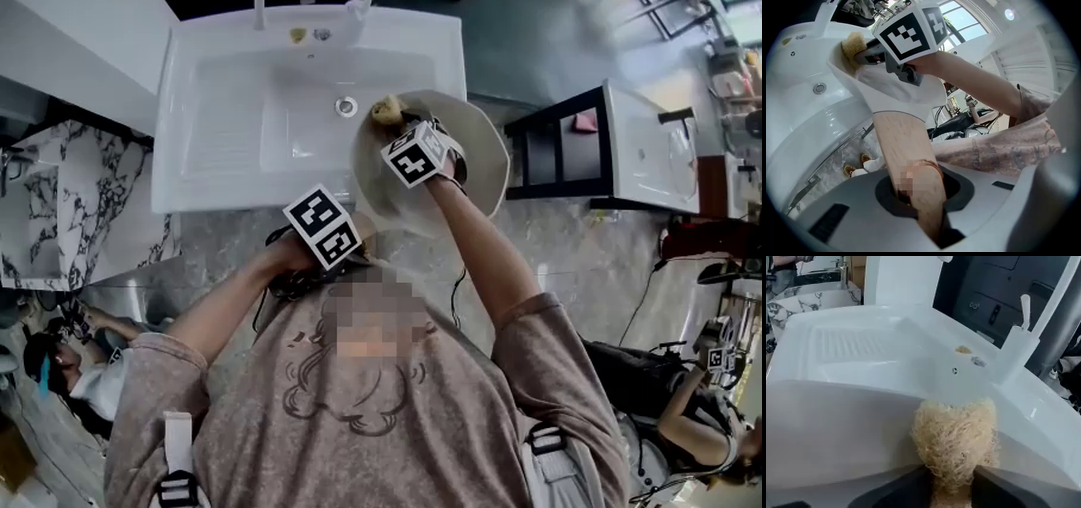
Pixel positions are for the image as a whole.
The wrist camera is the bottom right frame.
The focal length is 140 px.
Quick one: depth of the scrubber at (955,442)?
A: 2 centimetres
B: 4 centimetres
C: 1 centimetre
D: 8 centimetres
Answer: D: 8 centimetres
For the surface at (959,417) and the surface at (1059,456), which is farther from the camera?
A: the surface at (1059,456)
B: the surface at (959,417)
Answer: A: the surface at (1059,456)
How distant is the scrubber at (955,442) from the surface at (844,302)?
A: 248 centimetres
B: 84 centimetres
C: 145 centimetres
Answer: B: 84 centimetres
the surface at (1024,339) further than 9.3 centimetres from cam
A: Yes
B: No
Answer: A: Yes
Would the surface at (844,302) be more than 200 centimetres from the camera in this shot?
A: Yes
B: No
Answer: B: No
